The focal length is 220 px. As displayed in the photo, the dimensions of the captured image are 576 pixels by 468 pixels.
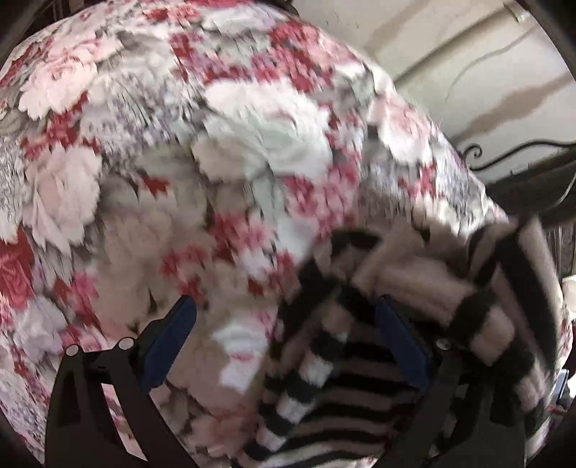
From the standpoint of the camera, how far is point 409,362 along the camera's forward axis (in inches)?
2.98

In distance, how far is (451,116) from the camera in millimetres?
415

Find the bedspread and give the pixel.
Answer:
(179, 162)

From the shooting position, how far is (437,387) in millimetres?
49

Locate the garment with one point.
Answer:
(360, 381)
